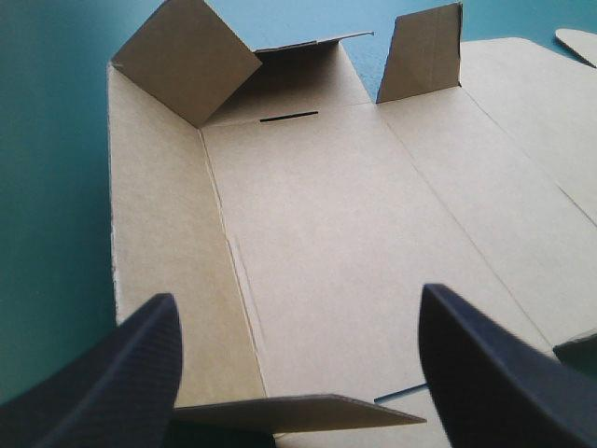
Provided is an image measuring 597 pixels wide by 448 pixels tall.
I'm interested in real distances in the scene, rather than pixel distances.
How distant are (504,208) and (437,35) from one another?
0.184 m

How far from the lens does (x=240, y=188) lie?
15.23 inches

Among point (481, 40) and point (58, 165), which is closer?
point (58, 165)

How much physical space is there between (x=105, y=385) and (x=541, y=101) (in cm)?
53.7

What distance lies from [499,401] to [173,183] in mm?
283

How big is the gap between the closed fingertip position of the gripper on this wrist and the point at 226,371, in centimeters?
14.9

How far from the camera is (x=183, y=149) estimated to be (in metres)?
0.384

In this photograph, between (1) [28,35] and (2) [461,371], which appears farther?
(1) [28,35]

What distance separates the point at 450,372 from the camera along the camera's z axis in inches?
3.91

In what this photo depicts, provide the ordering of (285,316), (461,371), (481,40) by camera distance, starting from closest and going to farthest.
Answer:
(461,371), (285,316), (481,40)

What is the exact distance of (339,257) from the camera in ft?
1.115

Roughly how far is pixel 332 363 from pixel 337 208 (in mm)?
132

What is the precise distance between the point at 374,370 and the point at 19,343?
8.48 inches

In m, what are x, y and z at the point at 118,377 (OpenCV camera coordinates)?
(-0.031, 0.031, 0.082)

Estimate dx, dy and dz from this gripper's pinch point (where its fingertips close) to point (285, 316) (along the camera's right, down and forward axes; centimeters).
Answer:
(-0.7, 4.5, 18.3)

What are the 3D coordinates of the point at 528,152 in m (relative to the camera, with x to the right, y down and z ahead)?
(0.221, -0.046, 0.439)

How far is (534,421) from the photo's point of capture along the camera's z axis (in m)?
0.066

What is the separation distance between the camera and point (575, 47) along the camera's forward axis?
60.3 centimetres

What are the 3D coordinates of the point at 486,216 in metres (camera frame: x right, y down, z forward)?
(0.156, 0.012, 0.377)

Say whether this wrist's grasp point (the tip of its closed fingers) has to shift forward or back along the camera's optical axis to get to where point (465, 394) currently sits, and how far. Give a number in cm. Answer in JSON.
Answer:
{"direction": "back", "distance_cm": 2.8}

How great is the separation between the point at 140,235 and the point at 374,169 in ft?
0.740

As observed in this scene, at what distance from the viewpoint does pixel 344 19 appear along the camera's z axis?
0.632 metres

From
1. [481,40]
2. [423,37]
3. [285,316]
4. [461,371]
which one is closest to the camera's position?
[461,371]

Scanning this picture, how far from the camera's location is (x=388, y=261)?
13.32 inches

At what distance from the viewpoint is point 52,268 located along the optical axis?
321mm

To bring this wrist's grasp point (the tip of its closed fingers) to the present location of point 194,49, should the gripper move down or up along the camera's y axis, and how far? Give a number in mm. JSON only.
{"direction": "up", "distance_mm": 158}

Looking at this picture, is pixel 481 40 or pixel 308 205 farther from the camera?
pixel 481 40
